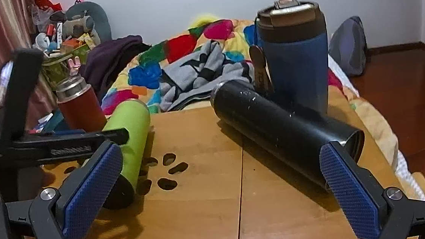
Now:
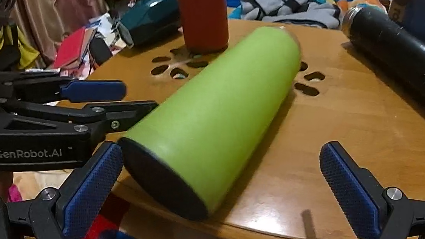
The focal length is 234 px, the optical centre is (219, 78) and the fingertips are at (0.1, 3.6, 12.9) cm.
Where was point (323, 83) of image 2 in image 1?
[184, 174]
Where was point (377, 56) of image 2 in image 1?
[240, 130]
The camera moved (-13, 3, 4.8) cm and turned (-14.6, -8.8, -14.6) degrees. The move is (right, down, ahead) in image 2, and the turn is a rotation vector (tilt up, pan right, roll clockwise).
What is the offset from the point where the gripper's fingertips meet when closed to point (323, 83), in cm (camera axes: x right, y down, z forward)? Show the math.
Match in image 1: (184, 174)
Lens distortion: too large to triangulate
Estimated depth ≈ 23.4 cm
Right of the camera ≈ 11.1 cm
Down from the camera ≈ 0.5 cm
From the fingertips = (right, down, depth) - fingertips = (11.1, 0.5, 23.4) - (0.1, 3.6, 12.9) = (11.0, -3.1, 10.5) cm
Would the fingertips close on that exact spot? no
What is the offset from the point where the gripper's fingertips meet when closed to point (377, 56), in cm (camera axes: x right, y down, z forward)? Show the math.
Match in image 1: (240, 130)
Lens distortion: too large to triangulate
Estimated depth ≈ 23.7 cm
Right of the camera ≈ 19.2 cm
Down from the camera ≈ -2.7 cm
From the fingertips = (right, down, depth) - fingertips = (19.2, -2.7, 23.7) - (0.1, 3.6, 12.9) = (19.1, -6.3, 10.8) cm
Would the fingertips close on that exact spot? no
